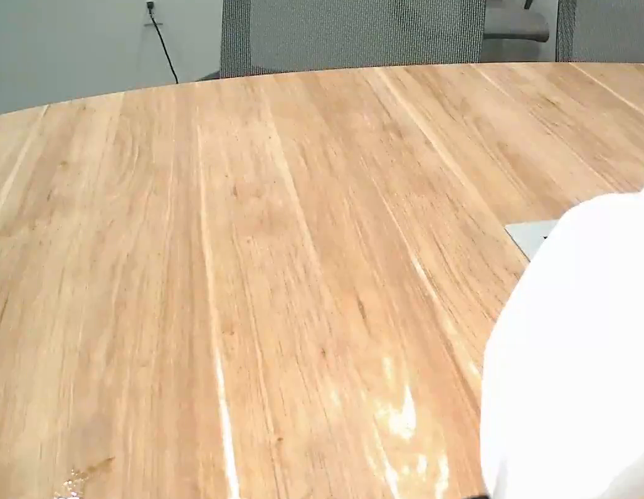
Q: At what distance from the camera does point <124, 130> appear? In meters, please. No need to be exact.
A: 0.78 m
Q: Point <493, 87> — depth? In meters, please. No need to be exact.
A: 0.91 m
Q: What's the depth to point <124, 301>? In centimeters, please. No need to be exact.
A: 50 cm
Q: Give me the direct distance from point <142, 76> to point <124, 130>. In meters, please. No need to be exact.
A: 2.04 m
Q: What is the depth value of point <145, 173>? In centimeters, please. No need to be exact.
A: 68 cm
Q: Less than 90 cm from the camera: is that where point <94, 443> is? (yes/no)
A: Yes
